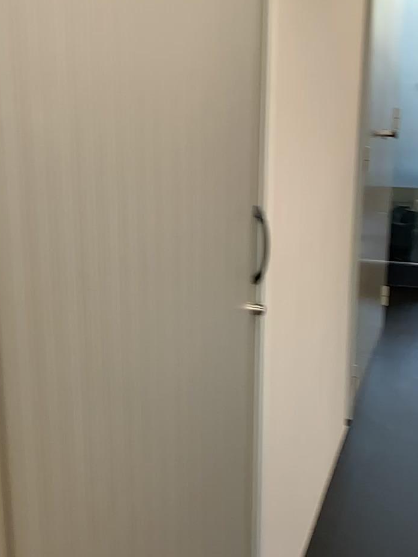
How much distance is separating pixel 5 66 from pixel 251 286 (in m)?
1.00

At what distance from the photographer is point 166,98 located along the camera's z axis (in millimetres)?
1355

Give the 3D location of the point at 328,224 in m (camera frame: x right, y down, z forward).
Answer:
(0.34, -0.16, 2.80)

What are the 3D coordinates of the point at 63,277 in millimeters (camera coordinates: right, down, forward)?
(-172, -1, 1119)

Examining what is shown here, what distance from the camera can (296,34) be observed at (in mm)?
2155

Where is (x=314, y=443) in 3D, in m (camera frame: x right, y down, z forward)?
(0.31, 0.48, 2.84)

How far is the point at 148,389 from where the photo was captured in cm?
141

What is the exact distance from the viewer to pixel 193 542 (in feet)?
5.56

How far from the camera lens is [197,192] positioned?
4.96 ft

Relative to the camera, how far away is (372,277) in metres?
4.55

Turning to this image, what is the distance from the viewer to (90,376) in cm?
122

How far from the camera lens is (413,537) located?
2.82 meters

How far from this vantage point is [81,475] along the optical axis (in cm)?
122
